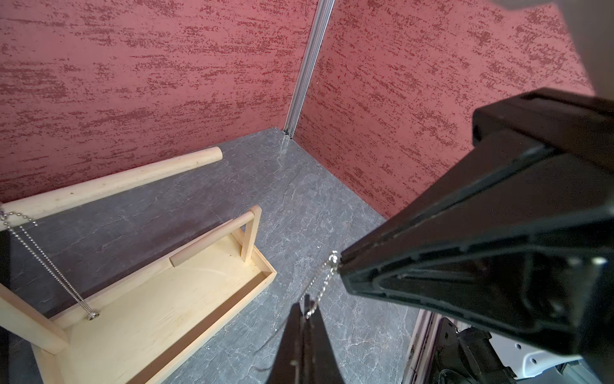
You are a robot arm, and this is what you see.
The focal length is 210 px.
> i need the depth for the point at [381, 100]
~65.2 cm
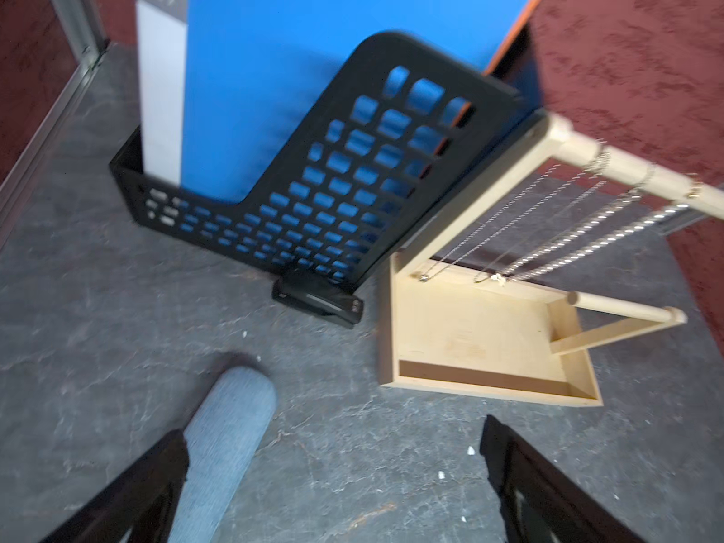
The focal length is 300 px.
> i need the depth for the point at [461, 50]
~20.2 cm
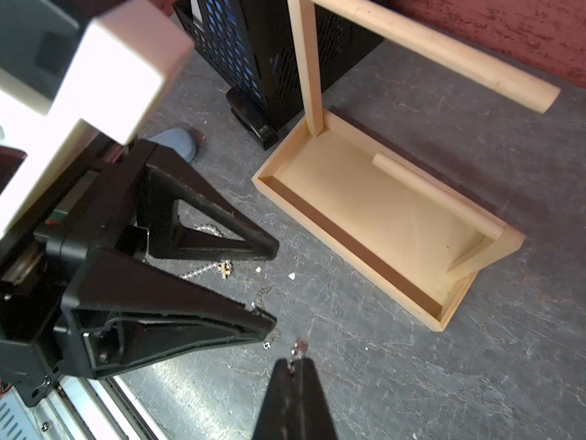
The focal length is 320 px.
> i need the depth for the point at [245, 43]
~35.8 cm
